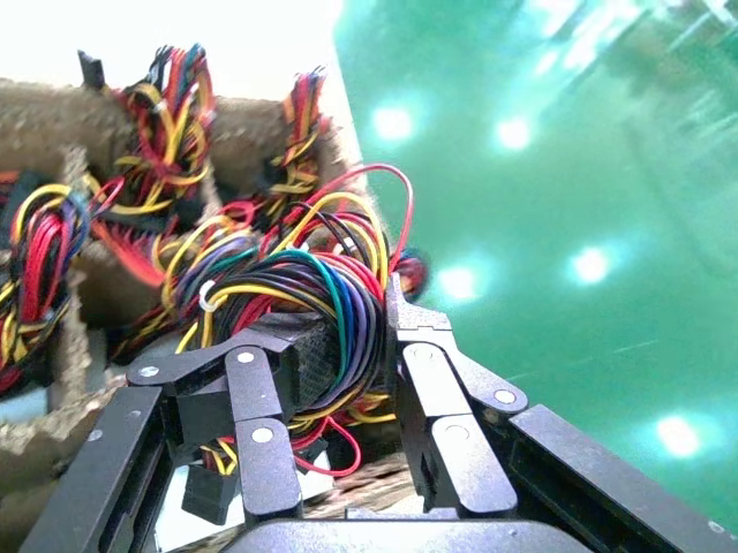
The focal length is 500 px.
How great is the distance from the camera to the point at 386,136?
1.91 meters

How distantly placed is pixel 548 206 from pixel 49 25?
181.9 cm

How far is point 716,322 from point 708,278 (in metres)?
0.22

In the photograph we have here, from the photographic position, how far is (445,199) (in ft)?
6.08

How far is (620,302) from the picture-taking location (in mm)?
1924

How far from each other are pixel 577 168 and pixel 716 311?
2.648 ft

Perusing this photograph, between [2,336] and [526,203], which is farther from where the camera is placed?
[526,203]

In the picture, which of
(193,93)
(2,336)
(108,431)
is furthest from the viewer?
(193,93)

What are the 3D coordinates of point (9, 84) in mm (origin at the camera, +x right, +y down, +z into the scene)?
(-193, -103, 258)

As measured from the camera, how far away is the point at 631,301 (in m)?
1.95

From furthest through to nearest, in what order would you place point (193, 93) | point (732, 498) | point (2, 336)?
point (732, 498) > point (193, 93) > point (2, 336)

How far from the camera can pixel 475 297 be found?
1.67 m

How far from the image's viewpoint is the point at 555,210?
6.711ft

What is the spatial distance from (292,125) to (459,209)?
1.58 m

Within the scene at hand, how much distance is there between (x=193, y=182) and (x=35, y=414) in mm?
172

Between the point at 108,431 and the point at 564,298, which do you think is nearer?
the point at 108,431

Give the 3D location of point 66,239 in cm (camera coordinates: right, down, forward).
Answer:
(-13.4, -1.7, 21.5)

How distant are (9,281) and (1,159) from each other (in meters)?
0.10

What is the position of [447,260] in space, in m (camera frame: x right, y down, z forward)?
(0.261, -0.051, 1.704)

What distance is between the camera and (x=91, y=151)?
0.30 meters

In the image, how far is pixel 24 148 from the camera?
28.4cm

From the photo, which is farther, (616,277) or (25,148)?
(616,277)

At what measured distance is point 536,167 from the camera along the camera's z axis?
2.14m
